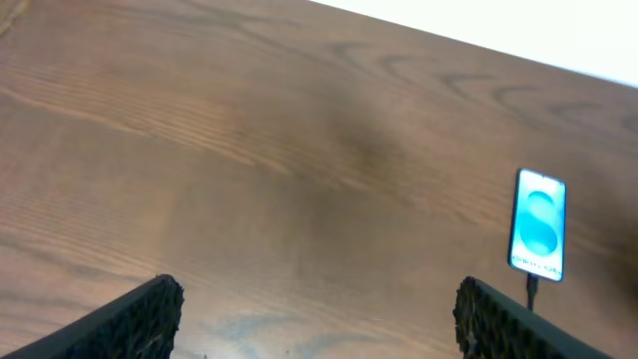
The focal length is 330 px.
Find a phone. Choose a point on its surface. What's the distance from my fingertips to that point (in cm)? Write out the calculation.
Where the fingertips would meet: at (318, 294), depth ~ 9.5 cm
Phone: at (536, 237), depth ~ 46.3 cm
Ahead = object depth - fingertip depth = 46.3 - 9.5 = 36.8 cm
Right of the fingertips ~ 31.2 cm
Down from the fingertips ~ 5.0 cm
Total distance = sqrt(ahead**2 + right**2 + down**2) = sqrt(36.8**2 + 31.2**2 + 5.0**2) = 48.5 cm
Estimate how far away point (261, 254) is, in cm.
42.3
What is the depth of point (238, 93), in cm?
51.0
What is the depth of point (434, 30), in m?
0.592
